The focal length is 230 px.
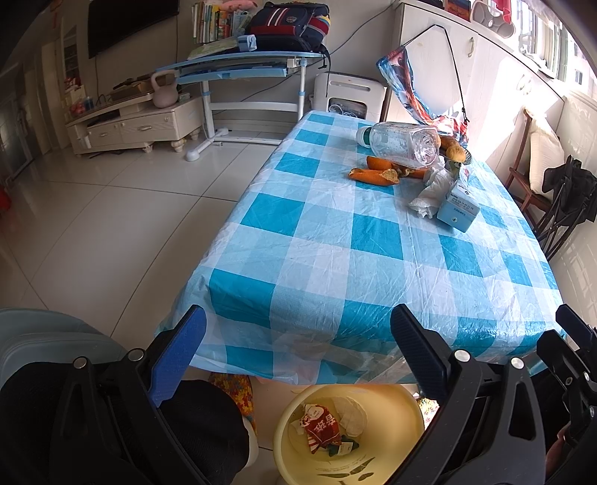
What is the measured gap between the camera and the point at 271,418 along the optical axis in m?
0.40

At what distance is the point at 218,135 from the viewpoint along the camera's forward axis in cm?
134.0

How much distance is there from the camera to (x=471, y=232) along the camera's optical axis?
244mm

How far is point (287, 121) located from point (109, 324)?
1441 millimetres

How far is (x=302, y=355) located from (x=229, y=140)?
141.6cm

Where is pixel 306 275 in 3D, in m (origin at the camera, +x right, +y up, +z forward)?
(0.008, -0.027, 0.188)

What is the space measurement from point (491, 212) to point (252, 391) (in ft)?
1.99

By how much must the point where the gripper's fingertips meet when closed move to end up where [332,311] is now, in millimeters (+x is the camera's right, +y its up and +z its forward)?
(27, -18, 38)

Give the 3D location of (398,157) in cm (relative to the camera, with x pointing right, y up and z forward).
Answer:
(13.6, 11.4, 27.2)

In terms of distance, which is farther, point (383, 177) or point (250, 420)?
point (250, 420)

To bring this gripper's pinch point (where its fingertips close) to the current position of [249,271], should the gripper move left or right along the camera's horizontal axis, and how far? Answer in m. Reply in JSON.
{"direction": "left", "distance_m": 0.039}

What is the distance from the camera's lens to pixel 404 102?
86.5 centimetres

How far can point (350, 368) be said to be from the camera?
220 mm

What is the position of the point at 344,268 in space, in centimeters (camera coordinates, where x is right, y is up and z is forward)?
(4.2, -2.2, 19.6)

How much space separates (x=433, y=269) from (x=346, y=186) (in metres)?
0.15

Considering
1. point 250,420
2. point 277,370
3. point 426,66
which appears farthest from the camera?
point 426,66

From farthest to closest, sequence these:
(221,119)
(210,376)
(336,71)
(221,119)
(336,71)
(210,376)

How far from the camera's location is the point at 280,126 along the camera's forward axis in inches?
54.33

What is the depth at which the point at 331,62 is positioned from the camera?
1.00 metres

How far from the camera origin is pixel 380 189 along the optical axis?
0.29 meters

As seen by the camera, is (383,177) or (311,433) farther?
(311,433)

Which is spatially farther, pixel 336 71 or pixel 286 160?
pixel 336 71

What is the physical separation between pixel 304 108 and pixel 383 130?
103.0 centimetres

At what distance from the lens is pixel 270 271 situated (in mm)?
188

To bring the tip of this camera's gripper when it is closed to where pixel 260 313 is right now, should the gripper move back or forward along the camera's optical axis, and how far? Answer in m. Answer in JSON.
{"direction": "forward", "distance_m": 0.049}

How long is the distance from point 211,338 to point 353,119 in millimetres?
528

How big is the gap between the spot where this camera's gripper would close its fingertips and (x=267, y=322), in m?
0.07
